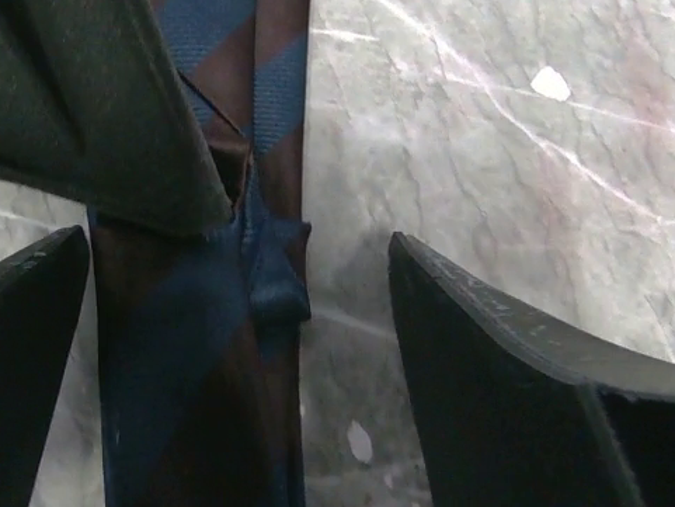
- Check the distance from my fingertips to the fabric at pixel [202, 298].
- 1.6 cm
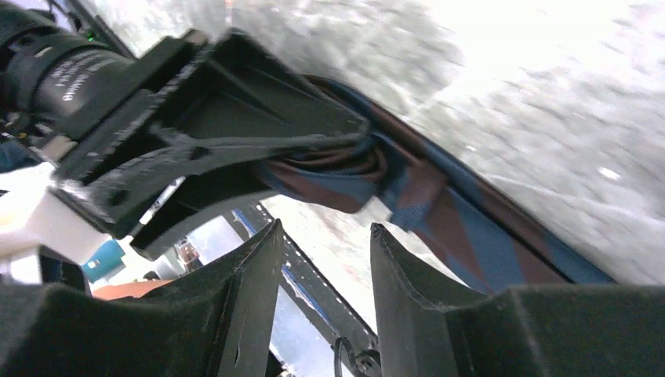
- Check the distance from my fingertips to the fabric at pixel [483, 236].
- 7.3 cm
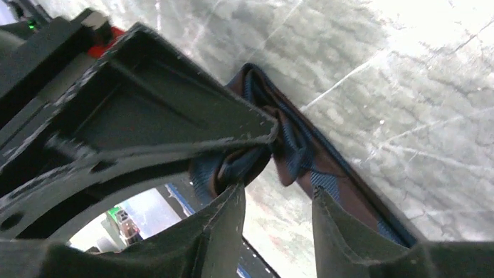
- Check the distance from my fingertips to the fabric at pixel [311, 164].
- 3.5 cm
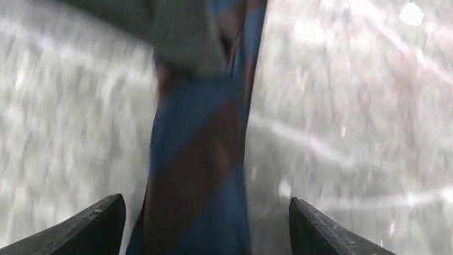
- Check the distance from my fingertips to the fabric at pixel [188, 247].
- 2.1 cm
